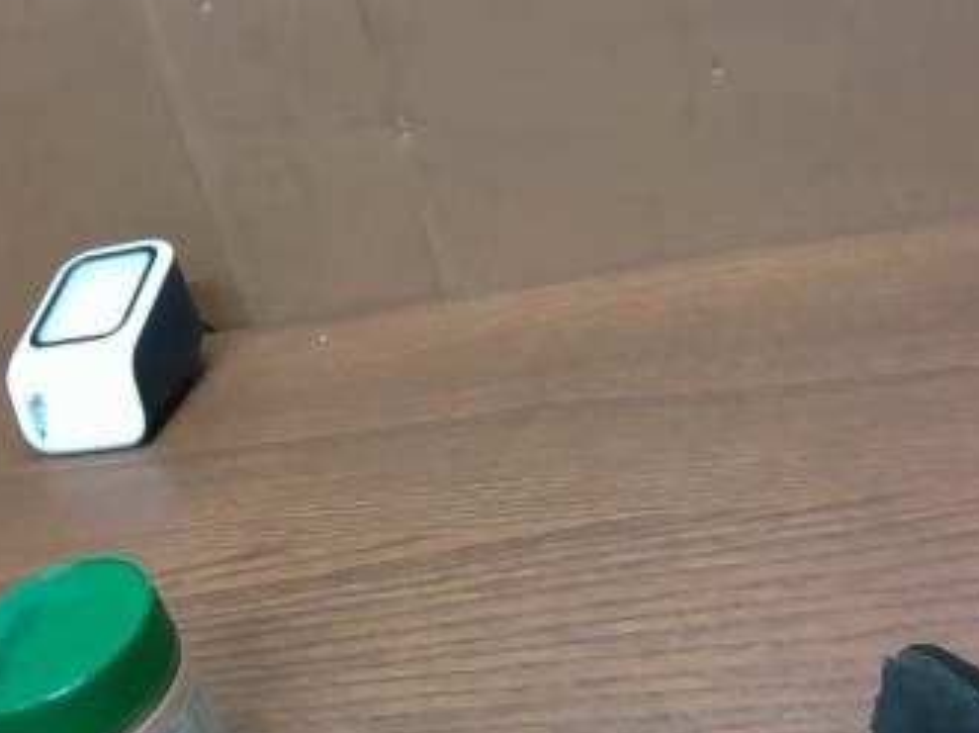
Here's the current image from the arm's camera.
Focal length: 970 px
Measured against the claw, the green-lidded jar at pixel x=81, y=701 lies left.
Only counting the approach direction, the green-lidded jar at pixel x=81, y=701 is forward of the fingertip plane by 12.8 cm.
